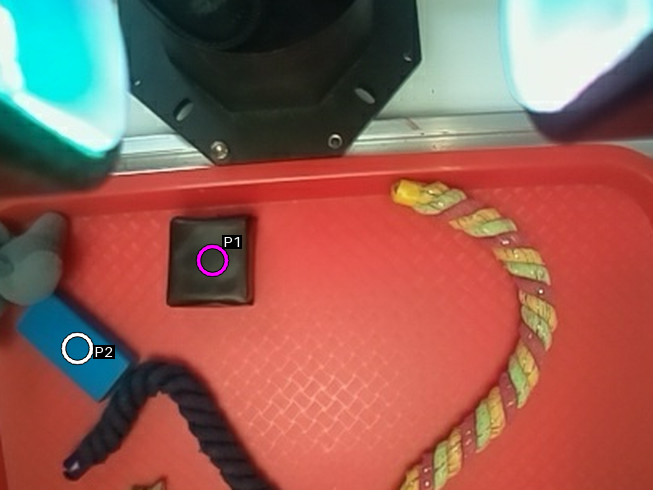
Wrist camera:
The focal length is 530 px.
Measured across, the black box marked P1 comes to 1.6 inches.
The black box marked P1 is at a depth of 10.4 inches.
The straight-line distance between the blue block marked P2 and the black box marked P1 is 3.4 inches.
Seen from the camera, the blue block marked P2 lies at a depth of 10.8 inches.
